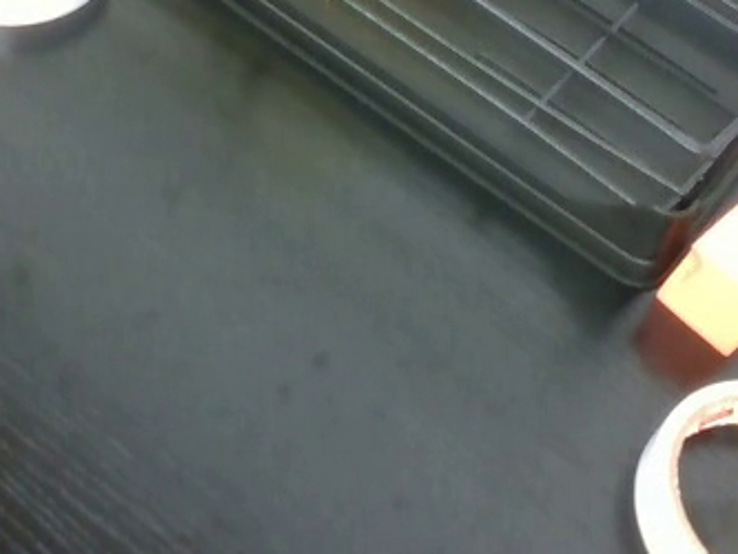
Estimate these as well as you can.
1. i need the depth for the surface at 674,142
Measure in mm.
I'd say 565 mm.
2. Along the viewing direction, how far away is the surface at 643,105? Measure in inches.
Roughly 22.7 in.
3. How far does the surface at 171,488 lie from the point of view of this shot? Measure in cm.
It's 44.9 cm away.
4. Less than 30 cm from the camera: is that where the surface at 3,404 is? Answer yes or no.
no
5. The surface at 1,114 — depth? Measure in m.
Somewhere near 0.516 m.
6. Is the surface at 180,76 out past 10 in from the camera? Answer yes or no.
yes
